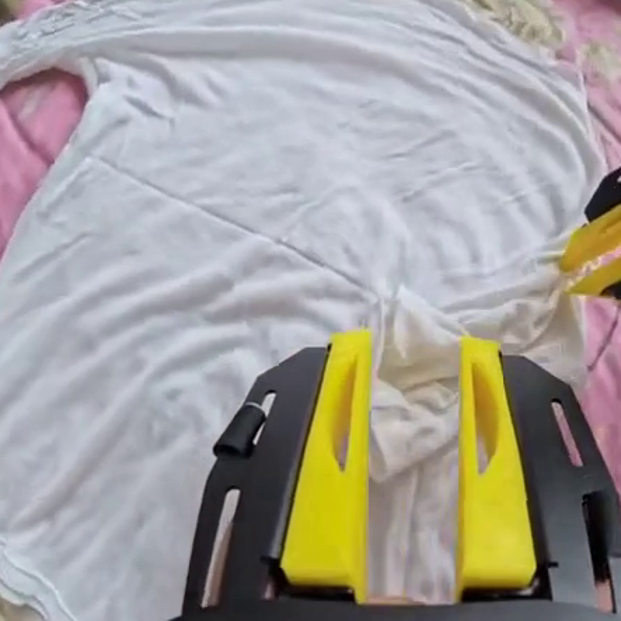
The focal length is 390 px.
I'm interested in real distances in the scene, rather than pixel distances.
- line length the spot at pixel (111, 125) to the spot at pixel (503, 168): 12 in.
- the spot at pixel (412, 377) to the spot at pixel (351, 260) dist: 3 in.
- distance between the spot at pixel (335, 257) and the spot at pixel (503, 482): 8 in.
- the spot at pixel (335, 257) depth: 10 in.
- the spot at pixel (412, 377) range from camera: 9 in.
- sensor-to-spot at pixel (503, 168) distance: 11 in.
